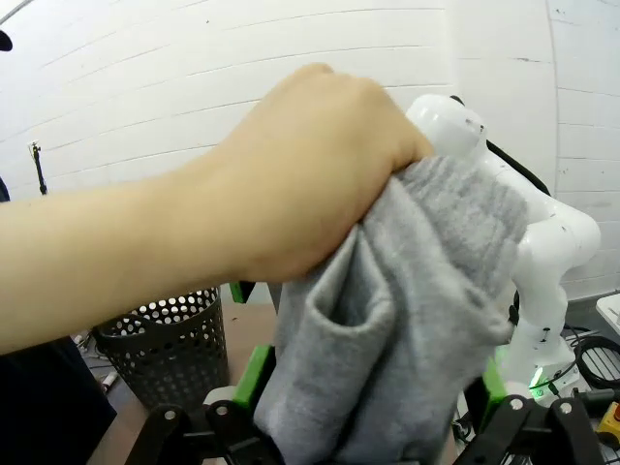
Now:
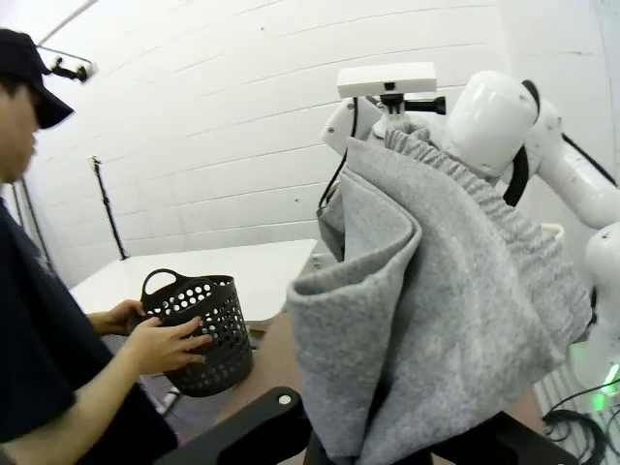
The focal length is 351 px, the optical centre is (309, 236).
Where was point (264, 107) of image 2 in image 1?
[203, 99]
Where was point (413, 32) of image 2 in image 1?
[356, 31]
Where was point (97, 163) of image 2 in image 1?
[36, 149]
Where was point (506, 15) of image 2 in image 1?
[453, 20]
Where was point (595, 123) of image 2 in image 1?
[537, 129]
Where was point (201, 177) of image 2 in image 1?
[137, 168]
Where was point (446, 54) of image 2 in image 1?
[388, 55]
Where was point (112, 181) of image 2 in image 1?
[52, 169]
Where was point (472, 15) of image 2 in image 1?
[418, 18]
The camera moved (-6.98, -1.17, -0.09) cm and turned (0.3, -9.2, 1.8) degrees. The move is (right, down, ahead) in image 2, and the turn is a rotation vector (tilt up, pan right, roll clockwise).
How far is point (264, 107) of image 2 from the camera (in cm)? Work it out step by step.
Match in image 1: (203, 99)
Lens distortion: too large to triangulate
Depth by eye ≈ 180.9 cm
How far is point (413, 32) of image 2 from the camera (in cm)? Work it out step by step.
Match in image 1: (356, 31)
Lens distortion: too large to triangulate
Depth by eye ≈ 152.0 cm
